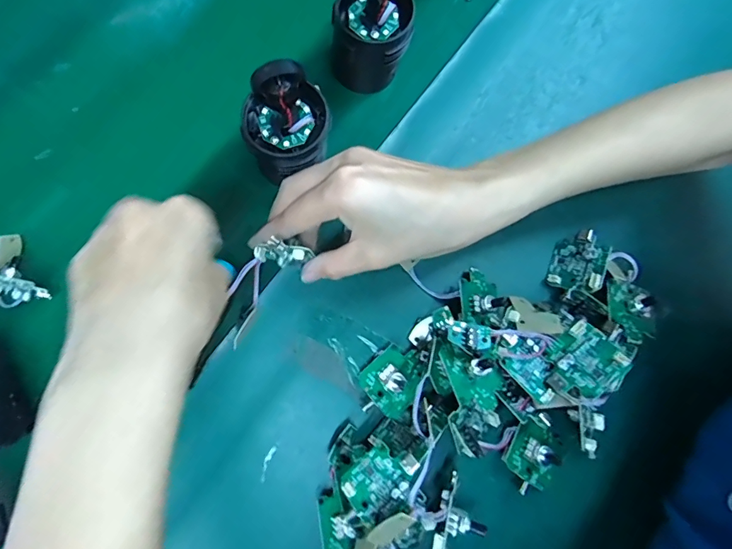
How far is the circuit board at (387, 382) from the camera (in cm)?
28.1
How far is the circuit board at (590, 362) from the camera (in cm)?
25.5
